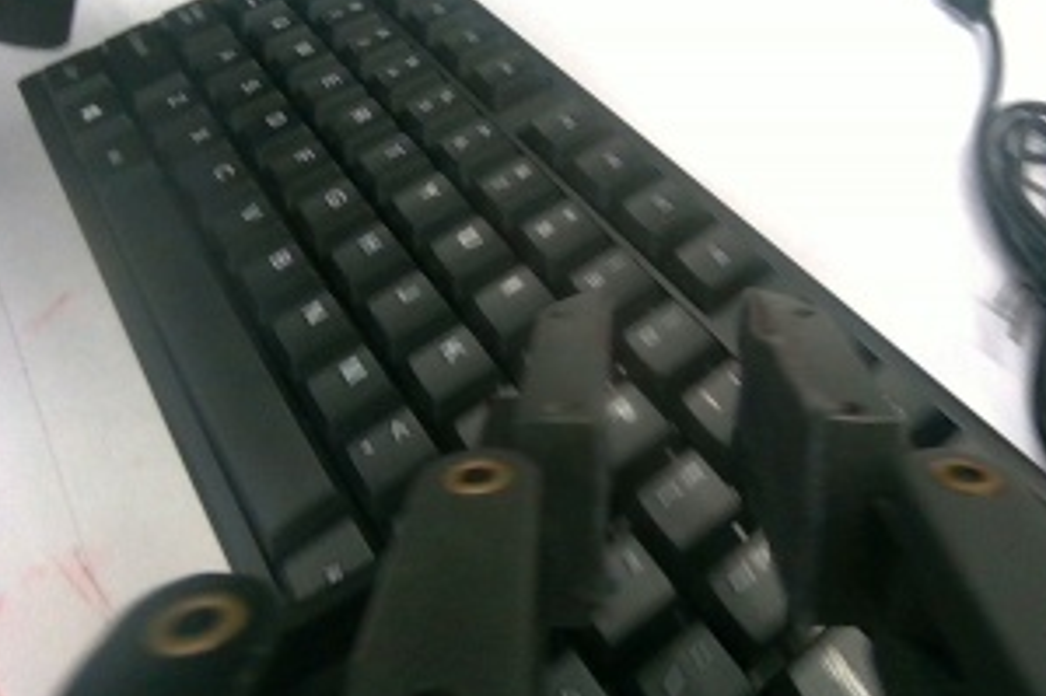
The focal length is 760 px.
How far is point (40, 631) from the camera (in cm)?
14.9
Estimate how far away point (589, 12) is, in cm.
25.9
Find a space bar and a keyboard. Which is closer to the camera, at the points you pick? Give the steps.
Space bar: pixel (260, 445), depth ≈ 15.0 cm
Keyboard: pixel (355, 183), depth ≈ 19.6 cm
Comparison: 15.0 < 19.6
Closer to the camera: space bar
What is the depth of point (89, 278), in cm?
20.2
